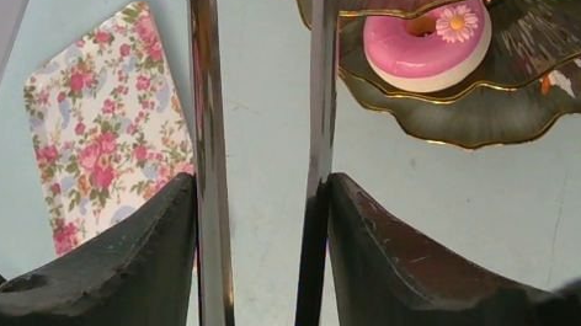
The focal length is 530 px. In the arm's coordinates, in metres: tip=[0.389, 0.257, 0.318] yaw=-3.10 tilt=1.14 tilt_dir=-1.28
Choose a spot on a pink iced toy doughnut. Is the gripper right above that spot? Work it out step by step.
Pink iced toy doughnut: pixel (426, 51)
Where the gripper would land: (455, 206)
Gap right in the picture ~ 0.018 m (measured in the arm's xy plane; from this camera angle, the point appears left of the landing spot)
Gap up in the picture ~ 0.079 m
Picture right, in the arm's axes = (cos(yaw), sin(yaw)) = (cos(-3.10), sin(-3.10)) = (-0.999, -0.042)
Picture up, in the arm's axes = (-sin(yaw), cos(yaw)) = (0.042, -0.999)
Move = gap right * picture right + gap up * picture up = 0.018 * (-0.999, -0.042) + 0.079 * (0.042, -0.999) = (-0.015, -0.080) m
Goal = tip + move = (0.389, 0.257) + (-0.015, -0.080) = (0.374, 0.177) m
Length of the move = sqrt((-0.015)**2 + (-0.080)**2) = 0.081 m
Lined up (within 0.02 m)? 0.081 >= 0.02, so no
